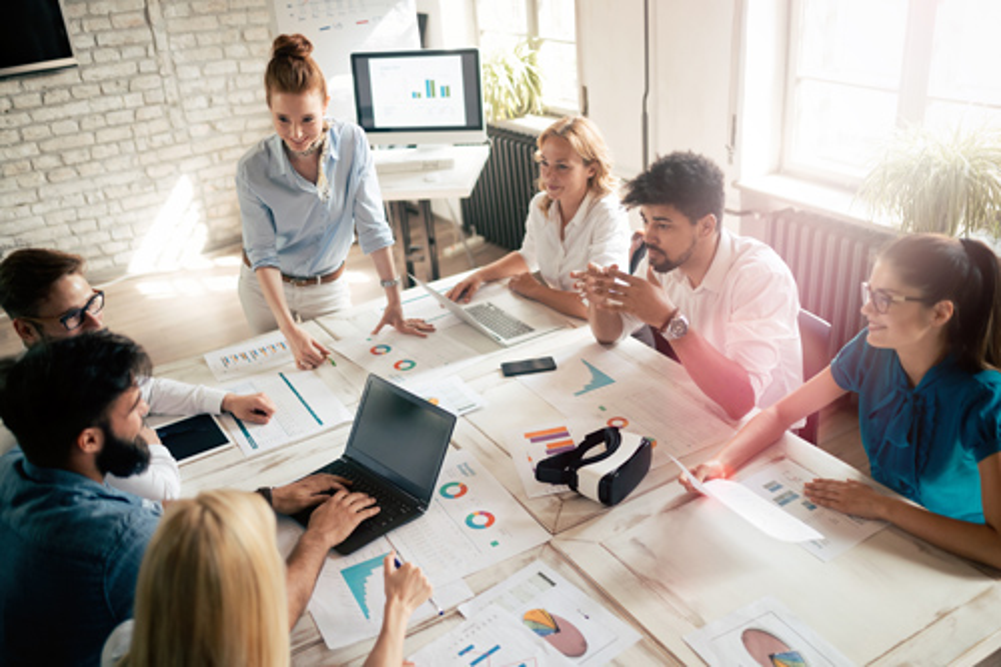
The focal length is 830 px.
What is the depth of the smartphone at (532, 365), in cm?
233.0
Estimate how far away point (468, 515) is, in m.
1.711
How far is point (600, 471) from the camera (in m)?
1.776
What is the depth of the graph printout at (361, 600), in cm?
154.6
